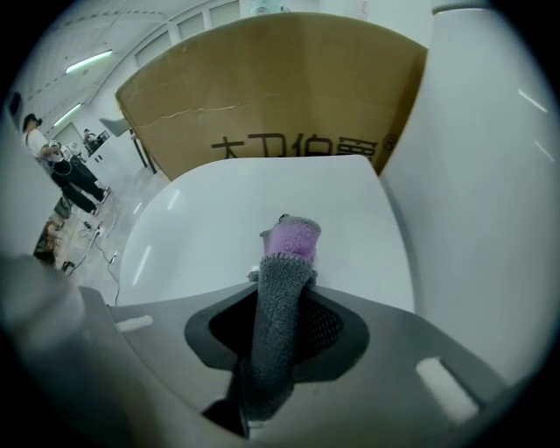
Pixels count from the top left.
what is distance of the wiping cloth at <275, 332> to the camera Answer: roughly 6.9 cm
Of the spot at pixel <264, 112> and the spot at pixel <173, 171>, which lies nearer to the camera? Answer: the spot at pixel <264, 112>
How much distance separates the camera from the spot at pixel <334, 247>? Answer: roughly 16.6 cm
Of the two, the spot at pixel <343, 301> and the spot at pixel <323, 210>, which one is farther back? Answer: the spot at pixel <323, 210>
Please determine how far apart the spot at pixel <338, 122> and the wiping cloth at <275, 332> are. Answer: roughly 28.1 cm
How much is the distance from the spot at pixel <173, 171> to the spot at pixel <343, 301>? Answer: roughly 46.6 cm
Please tell me the depth of the spot at pixel <338, 122> as seen from the camera. Answer: roughly 18.6 cm
Distance of the spot at pixel <334, 247> relative to the spot at pixel <264, 112>? Answer: roughly 23.8 cm
